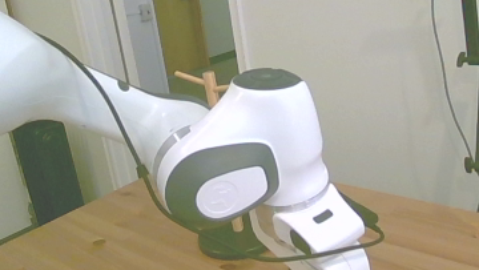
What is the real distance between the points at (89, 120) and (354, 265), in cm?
30.3
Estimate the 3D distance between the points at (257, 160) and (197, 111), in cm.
11.0
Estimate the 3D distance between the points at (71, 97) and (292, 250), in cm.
29.2
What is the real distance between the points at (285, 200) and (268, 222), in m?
0.041
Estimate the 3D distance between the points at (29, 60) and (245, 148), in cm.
19.6
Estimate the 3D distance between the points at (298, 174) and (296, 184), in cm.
1.1
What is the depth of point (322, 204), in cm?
54.7
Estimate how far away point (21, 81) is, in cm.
39.8
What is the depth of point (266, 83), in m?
0.499
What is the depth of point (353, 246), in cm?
53.3
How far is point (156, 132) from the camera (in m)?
0.542
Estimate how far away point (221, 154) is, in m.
0.477
